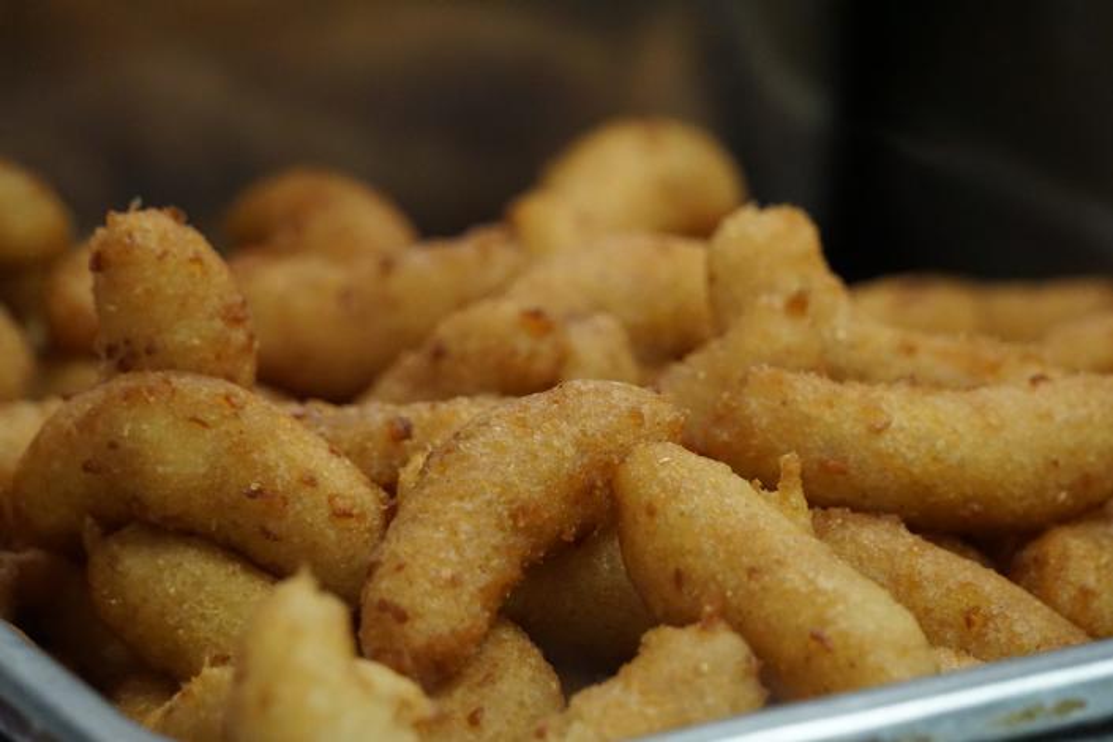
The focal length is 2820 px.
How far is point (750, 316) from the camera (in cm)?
62.8
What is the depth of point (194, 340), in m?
0.592
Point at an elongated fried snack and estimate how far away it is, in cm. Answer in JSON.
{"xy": [198, 475], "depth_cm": 56.0}
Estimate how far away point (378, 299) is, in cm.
71.6
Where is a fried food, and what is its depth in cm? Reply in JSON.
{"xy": [496, 517], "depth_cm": 53.9}
